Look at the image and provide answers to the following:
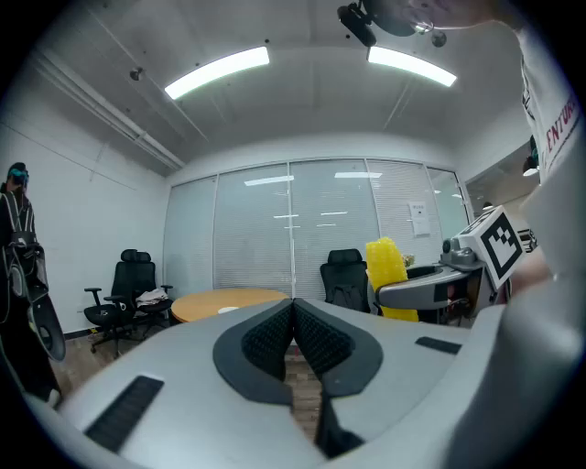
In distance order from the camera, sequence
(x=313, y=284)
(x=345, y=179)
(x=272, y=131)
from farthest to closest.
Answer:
1. (x=272, y=131)
2. (x=345, y=179)
3. (x=313, y=284)

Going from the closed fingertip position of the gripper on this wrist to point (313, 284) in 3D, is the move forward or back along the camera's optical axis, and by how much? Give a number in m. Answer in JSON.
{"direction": "forward", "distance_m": 1.397}

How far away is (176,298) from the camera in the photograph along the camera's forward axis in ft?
5.517

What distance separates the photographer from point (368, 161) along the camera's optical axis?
1.670 meters

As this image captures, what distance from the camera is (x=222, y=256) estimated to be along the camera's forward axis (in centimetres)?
168.9

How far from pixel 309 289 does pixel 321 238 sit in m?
0.597

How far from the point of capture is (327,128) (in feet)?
5.983

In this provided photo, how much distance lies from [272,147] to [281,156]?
0.229 m

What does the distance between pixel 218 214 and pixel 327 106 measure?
258.2cm

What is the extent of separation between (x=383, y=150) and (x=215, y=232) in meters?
2.702

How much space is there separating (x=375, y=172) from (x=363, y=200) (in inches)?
19.10

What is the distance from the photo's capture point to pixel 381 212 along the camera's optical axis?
1.548m

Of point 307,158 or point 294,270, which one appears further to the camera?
point 307,158

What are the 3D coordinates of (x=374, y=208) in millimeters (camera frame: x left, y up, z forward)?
(-1013, 295, 1565)

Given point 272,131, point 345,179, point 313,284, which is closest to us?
point 313,284

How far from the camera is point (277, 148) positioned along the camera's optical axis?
1844mm

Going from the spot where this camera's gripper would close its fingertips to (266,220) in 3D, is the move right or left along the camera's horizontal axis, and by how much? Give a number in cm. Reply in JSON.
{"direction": "left", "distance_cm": 32.8}

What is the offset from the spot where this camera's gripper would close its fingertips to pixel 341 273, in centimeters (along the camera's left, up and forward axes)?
(-50.5, -38.6, 127.7)

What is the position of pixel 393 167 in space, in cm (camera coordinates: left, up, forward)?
(-144.3, 93.3, 161.9)

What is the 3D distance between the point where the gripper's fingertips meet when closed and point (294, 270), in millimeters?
1501

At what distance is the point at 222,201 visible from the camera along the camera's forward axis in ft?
5.957

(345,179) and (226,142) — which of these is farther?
(226,142)

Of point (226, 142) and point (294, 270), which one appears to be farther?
point (226, 142)

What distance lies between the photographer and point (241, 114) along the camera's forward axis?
2.021m

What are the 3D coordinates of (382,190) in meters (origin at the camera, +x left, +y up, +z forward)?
(-1.172, 0.538, 1.586)

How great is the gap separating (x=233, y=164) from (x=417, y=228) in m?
2.745

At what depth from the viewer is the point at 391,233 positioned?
1.494 meters
